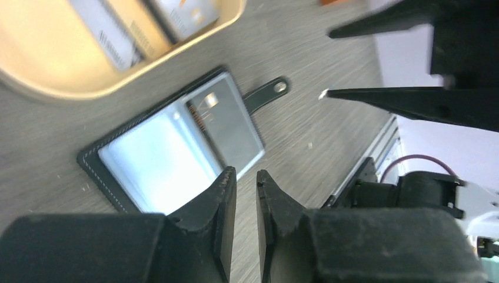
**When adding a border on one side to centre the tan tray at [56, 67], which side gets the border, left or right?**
Left.

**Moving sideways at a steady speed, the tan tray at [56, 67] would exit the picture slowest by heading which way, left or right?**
Right.

